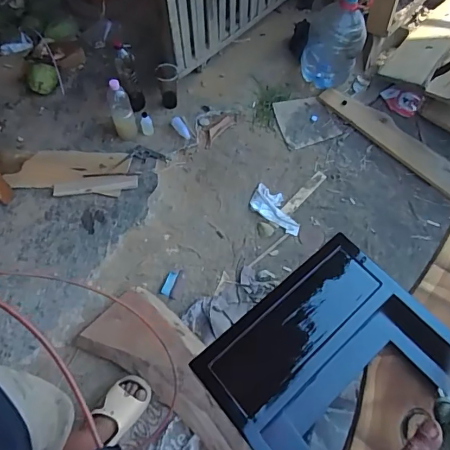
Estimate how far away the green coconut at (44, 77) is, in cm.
171.0
